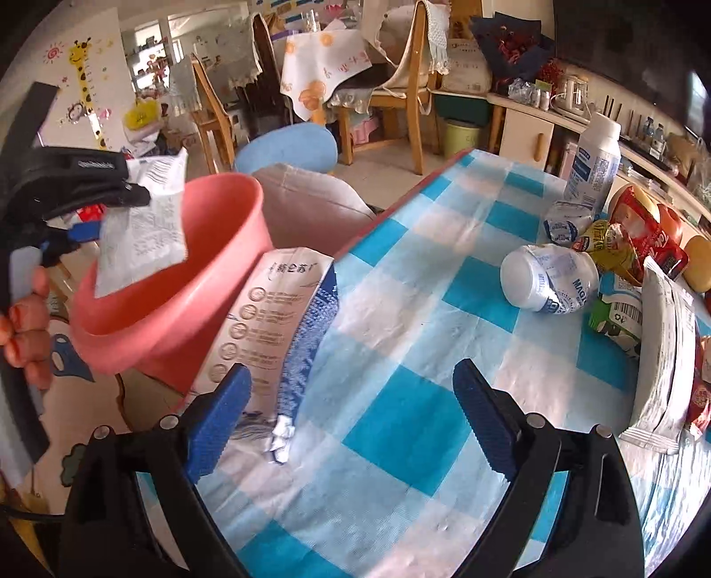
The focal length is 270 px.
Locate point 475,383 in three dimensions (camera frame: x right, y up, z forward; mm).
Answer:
(45, -34, 87)

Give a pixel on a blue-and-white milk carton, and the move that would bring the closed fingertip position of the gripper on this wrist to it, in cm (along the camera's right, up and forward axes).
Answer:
[270,338], offset (-4.5, 1.1, 1.2)

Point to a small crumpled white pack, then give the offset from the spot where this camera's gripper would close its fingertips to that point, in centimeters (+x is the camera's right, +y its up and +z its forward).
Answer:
(561, 224), offset (19.7, 9.8, 6.5)

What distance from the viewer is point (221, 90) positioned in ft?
3.711

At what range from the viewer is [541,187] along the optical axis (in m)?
0.288

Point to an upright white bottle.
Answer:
(592, 162)

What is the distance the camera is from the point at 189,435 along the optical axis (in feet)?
0.200

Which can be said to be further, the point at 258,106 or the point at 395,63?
the point at 258,106

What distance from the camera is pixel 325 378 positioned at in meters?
0.151

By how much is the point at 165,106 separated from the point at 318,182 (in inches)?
126.84

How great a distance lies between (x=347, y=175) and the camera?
1.331 m

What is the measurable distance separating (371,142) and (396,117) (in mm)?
266

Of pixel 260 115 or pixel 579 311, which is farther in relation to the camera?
pixel 260 115

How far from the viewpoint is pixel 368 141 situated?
5.190ft

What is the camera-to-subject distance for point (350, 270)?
0.665 ft

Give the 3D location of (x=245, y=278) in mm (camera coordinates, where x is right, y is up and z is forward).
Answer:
(-74, 8, 182)

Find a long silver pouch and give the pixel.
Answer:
(661, 355)

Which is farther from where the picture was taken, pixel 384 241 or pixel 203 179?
pixel 203 179

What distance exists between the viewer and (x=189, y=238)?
0.286 meters

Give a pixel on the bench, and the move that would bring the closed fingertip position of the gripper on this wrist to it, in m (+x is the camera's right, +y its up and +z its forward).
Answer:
(399,423), offset (0.024, -0.034, 0.001)

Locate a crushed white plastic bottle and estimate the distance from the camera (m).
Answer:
(548, 278), 0.149 m

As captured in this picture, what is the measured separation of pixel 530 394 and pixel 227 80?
1780 mm

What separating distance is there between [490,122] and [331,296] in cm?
143.0
